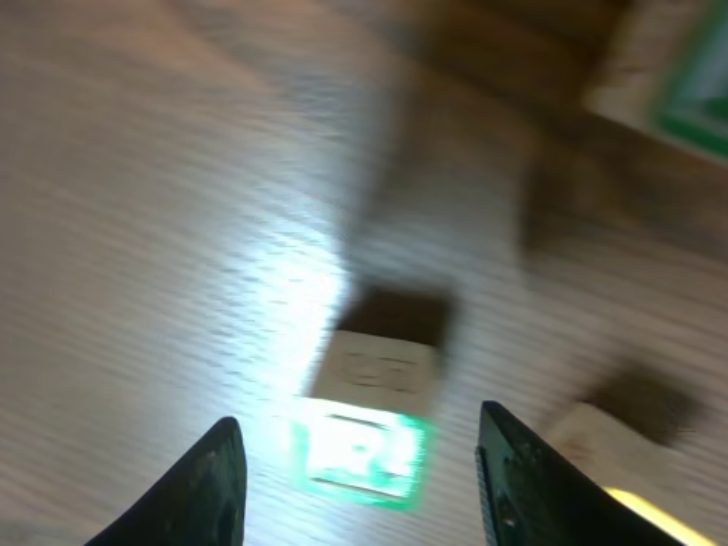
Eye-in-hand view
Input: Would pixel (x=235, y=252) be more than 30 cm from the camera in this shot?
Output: no
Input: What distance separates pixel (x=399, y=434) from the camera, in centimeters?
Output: approx. 10.9 cm
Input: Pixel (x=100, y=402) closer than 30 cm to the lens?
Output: yes
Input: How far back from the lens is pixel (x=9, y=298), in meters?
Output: approx. 0.148 m
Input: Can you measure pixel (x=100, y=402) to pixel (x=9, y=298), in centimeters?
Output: approx. 4.4 cm
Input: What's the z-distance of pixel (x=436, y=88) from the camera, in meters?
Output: approx. 0.107 m
